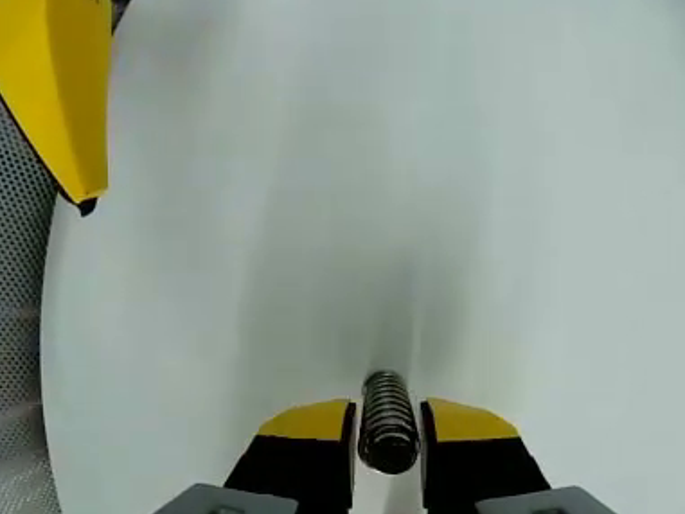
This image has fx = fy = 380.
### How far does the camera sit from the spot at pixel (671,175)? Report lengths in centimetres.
13.2

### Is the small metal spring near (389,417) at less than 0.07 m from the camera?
no

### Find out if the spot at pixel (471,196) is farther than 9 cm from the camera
yes

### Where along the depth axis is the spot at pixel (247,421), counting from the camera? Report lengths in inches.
5.4

